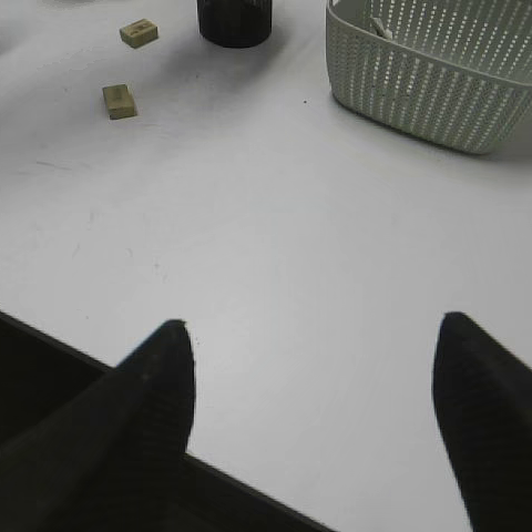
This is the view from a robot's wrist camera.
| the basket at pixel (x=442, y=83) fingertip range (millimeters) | 373 |
